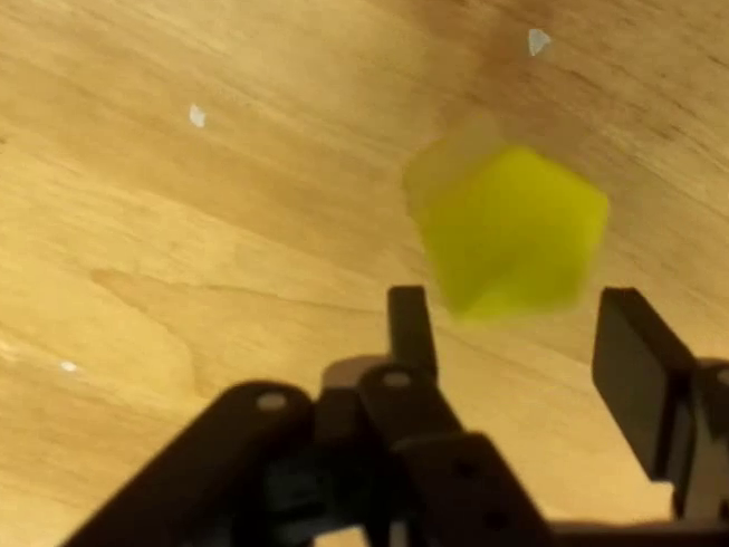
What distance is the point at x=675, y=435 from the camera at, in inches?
Approximately 5.2 inches.

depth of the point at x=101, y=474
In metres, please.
Estimated at 0.311 metres.

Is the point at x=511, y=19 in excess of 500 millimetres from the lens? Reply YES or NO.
NO

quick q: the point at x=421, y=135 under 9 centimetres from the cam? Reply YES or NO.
NO

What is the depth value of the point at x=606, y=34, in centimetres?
The depth is 20.7 centimetres.

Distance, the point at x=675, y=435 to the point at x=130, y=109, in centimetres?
Approximately 16.3 centimetres.

